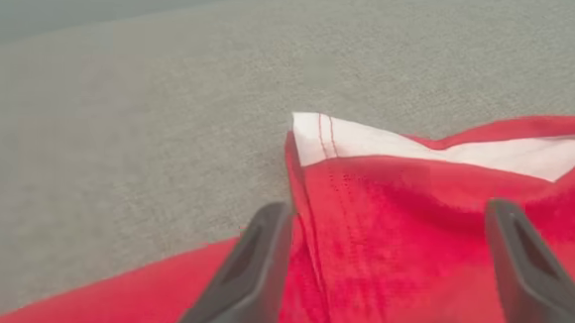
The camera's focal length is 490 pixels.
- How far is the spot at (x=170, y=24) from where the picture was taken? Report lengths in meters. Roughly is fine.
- 0.32 m
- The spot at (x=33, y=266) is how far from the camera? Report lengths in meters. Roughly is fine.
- 0.19 m
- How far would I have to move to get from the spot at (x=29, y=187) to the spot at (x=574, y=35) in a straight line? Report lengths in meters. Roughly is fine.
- 0.36 m
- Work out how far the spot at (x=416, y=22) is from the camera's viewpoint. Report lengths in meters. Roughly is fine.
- 0.34 m
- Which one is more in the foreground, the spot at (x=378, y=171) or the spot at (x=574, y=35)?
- the spot at (x=378, y=171)
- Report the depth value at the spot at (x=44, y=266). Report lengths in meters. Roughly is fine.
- 0.19 m
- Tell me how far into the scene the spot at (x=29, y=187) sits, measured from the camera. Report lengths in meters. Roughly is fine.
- 0.22 m
